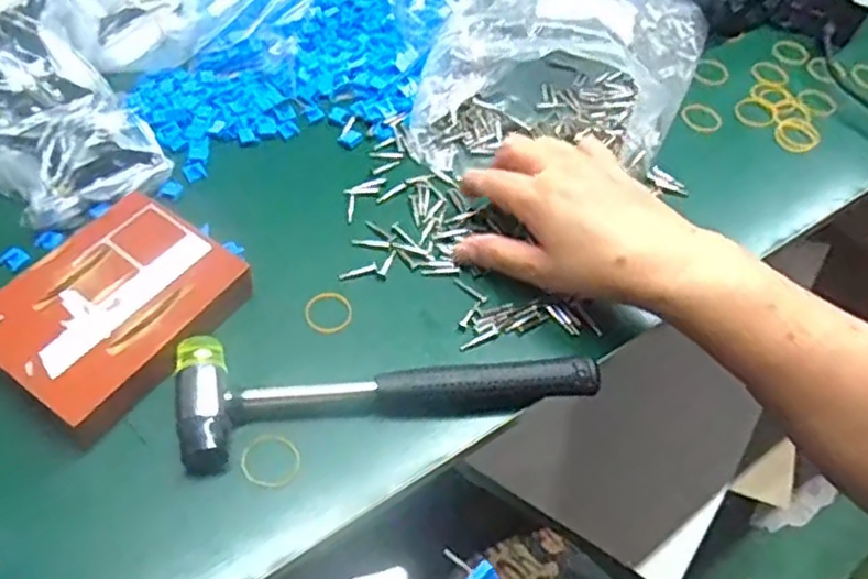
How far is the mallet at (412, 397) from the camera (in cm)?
44.1
